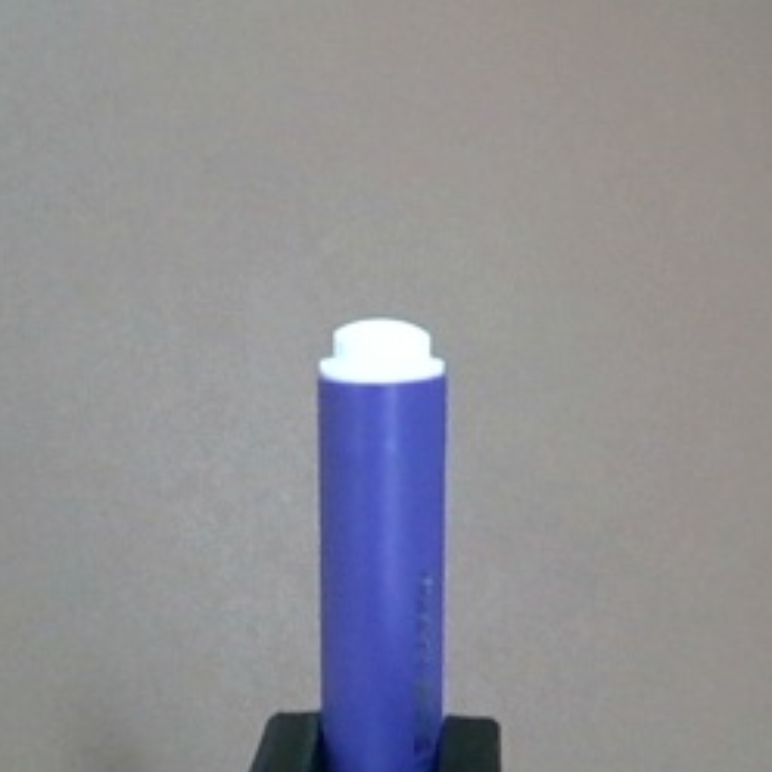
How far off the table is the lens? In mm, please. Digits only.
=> 347
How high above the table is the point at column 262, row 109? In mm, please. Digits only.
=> 0
